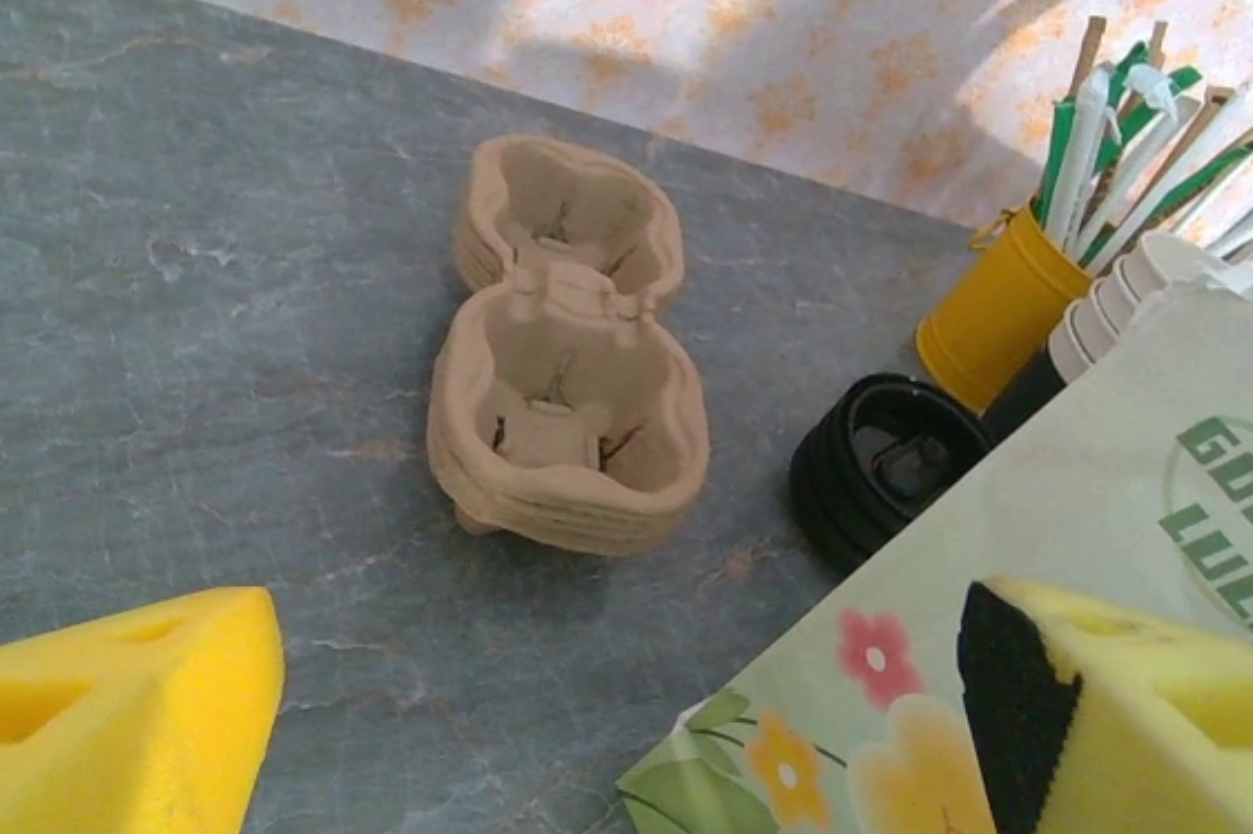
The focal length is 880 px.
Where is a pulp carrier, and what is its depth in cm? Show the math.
Position in the image: (565, 357)
Endpoints: (449, 328), (692, 364)
Size in pixels = √((692 - 449)² + (364 - 328)²) = 246 px
Physical size ≈ 10.3 cm
Depth = focal length · physical size / size in pixels = 880 · 10.3 / 246 = 36.8 cm
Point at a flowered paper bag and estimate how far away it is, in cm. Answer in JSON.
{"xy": [1062, 525], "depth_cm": 16.2}
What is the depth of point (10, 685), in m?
0.072
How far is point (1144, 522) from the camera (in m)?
0.149
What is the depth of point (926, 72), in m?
0.663
